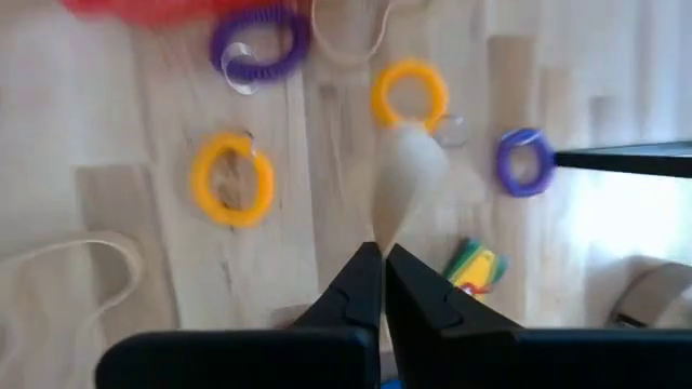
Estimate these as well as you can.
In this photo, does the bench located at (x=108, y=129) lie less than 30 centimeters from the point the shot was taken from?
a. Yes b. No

a

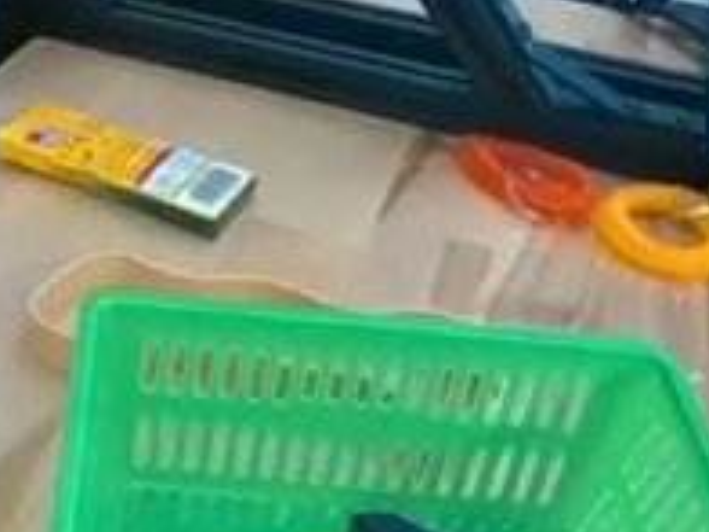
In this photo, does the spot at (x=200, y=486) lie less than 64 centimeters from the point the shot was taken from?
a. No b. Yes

b

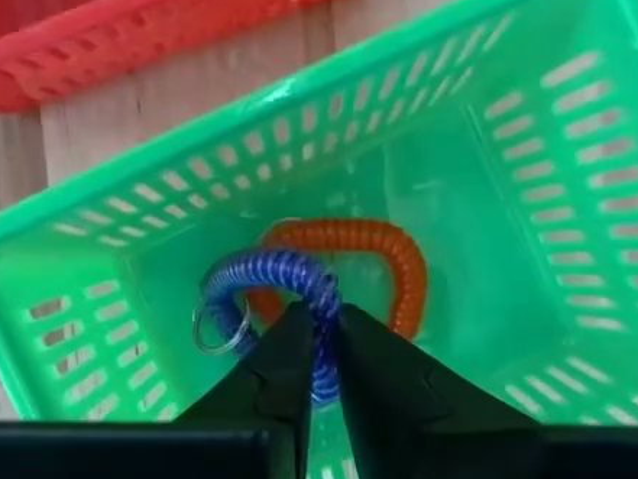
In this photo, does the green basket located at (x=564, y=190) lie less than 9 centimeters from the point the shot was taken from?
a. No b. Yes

a

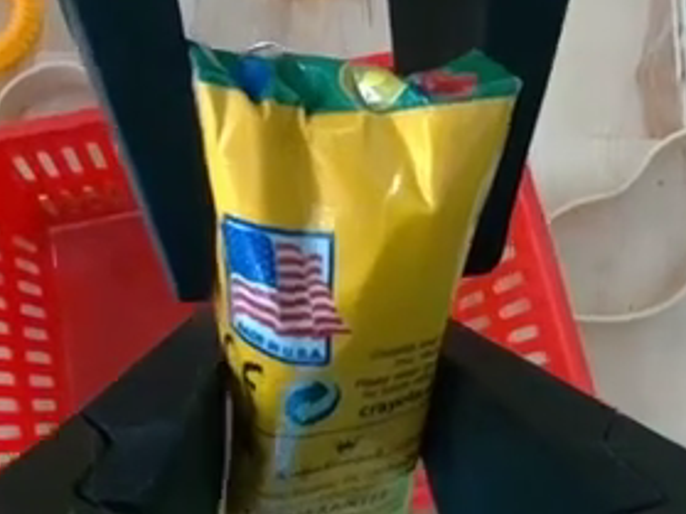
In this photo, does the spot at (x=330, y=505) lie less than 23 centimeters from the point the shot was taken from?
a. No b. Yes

b

